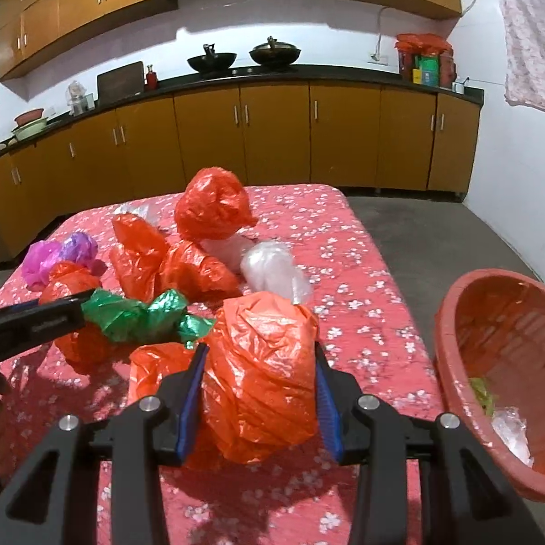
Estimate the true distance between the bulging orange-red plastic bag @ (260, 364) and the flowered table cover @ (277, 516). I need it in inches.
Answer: 3.9 in
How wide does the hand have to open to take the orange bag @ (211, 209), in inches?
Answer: 2.8 in
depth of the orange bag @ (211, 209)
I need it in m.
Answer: 0.233 m
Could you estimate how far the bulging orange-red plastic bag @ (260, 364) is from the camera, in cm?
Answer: 9.9 cm
